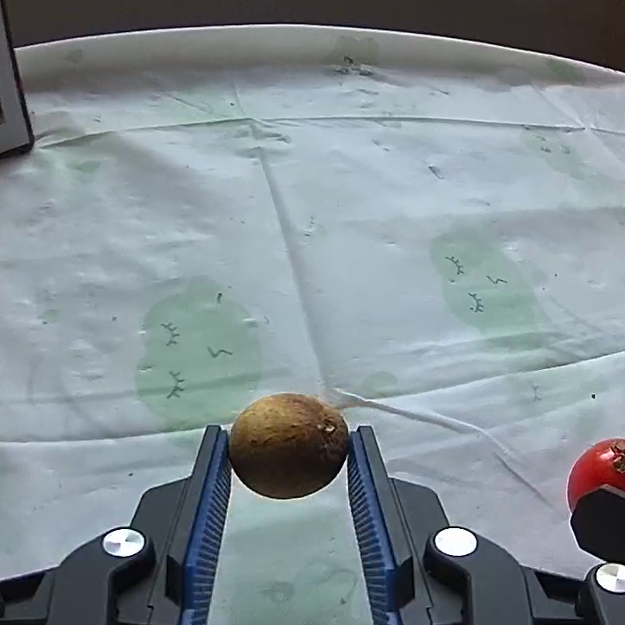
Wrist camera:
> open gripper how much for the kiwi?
~2.6 centimetres
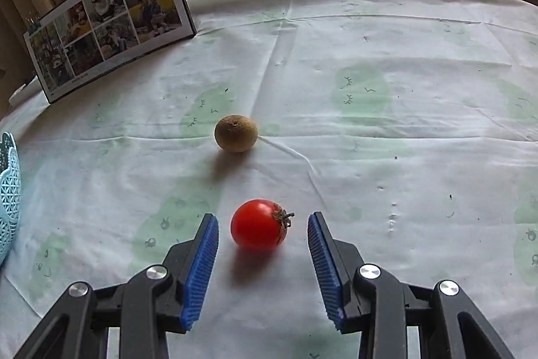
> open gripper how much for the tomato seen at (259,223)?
~2.7 centimetres
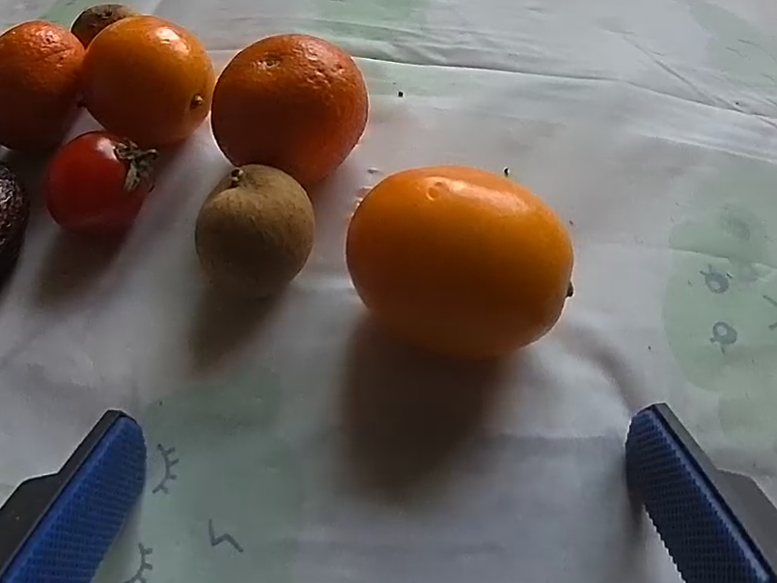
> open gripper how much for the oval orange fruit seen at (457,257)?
~4.4 centimetres
